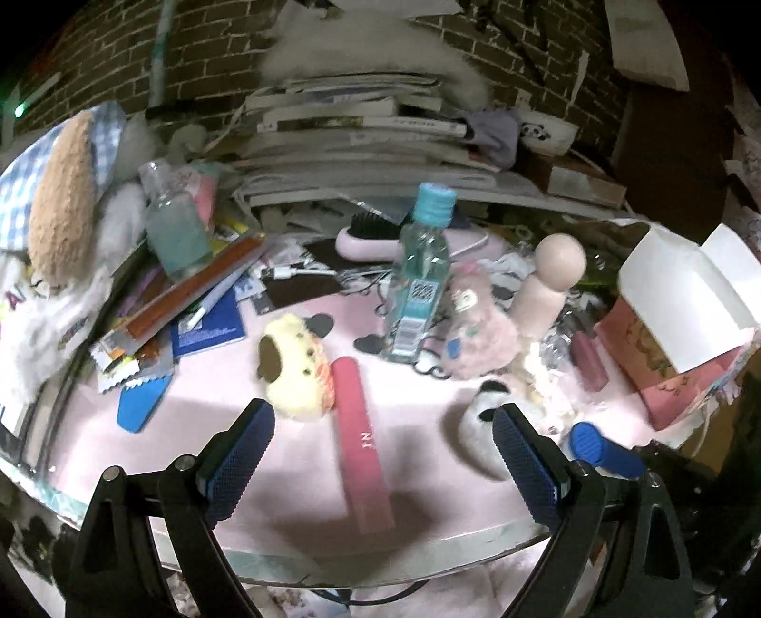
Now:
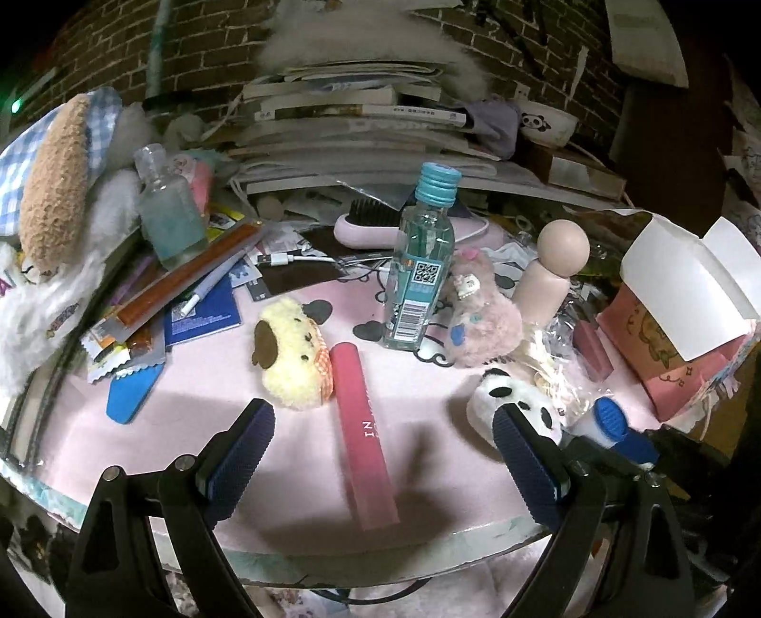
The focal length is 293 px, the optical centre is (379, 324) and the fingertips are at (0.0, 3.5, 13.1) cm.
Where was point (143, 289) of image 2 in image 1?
[150, 302]
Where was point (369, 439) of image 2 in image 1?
[367, 449]
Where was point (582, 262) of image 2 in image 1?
[579, 275]
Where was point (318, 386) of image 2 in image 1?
[319, 399]
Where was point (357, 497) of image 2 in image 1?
[355, 503]
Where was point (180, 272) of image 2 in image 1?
[186, 285]
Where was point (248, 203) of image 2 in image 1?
[252, 215]
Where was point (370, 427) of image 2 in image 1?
[368, 438]
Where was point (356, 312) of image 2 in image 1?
[357, 326]
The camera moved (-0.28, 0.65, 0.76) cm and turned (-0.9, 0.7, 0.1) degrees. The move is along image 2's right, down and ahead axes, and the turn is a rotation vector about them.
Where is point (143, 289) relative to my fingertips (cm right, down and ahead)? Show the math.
Same point in image 1: (150, 302)
Lens distortion: too large to triangulate
Depth: about 16.7 cm
Right of the camera: about -17.9 cm
Down from the camera: about -2.6 cm
From the fingertips = (right, down, depth) - fingertips = (-17.9, -2.6, 16.7) - (0.0, 3.5, 13.1) = (-17.9, -6.1, 3.6) cm
Is that point where the fingertips would close? no
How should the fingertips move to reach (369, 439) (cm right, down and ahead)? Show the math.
Same point in image 1: (367, 449)
Lens distortion: small
Corrected for the turn = (367, 449) rotated by (0.9, -0.7, -0.1) degrees = (364, 444)
Parallax in x = 364 - 369 = -5 px, too small to triangulate
Depth: about 12.8 cm
Right of the camera: about -0.5 cm
Down from the camera: about 5.3 cm
From the fingertips = (right, down, depth) - fingertips = (-0.5, 5.3, 12.8) - (0.0, 3.5, 13.1) = (-0.5, 1.8, -0.3) cm
Is that point where the fingertips would close? maybe
